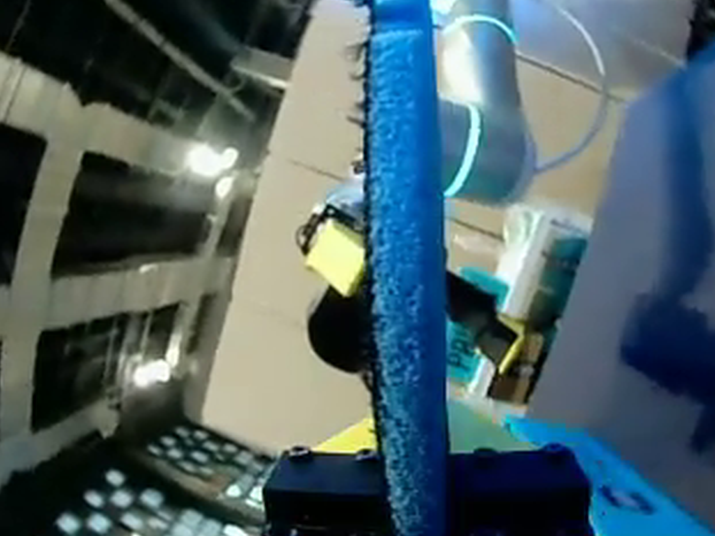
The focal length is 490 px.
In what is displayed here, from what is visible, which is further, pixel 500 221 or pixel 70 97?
pixel 70 97

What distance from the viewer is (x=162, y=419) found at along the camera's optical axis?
7204mm

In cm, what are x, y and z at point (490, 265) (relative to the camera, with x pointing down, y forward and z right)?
(-0.5, 210.7, 59.0)

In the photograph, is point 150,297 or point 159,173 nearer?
point 159,173

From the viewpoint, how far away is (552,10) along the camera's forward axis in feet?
6.23

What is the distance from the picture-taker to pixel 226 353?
8.548 ft

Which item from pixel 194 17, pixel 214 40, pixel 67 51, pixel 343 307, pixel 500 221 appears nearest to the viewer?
pixel 343 307

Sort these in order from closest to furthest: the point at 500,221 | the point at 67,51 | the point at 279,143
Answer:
the point at 500,221
the point at 279,143
the point at 67,51

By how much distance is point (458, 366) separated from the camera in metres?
1.75

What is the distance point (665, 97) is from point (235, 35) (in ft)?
19.78

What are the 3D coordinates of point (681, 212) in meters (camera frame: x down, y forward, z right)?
(-0.068, 0.566, 0.449)

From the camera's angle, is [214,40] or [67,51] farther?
[214,40]

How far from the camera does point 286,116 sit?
221.9 centimetres

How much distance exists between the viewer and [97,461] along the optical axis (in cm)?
616.4

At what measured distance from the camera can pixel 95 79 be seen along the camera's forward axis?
13.549ft

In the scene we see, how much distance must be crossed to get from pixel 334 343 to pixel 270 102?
6.59 m

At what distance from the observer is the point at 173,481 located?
6.41 m

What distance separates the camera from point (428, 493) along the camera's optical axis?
6.2 cm

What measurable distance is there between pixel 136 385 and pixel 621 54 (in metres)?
7.58

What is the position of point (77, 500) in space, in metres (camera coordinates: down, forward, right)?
(3.389, 5.574, -4.126)

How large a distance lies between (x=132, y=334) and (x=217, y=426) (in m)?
4.39

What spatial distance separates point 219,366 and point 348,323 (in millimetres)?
2474

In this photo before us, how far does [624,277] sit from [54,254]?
5.35 meters
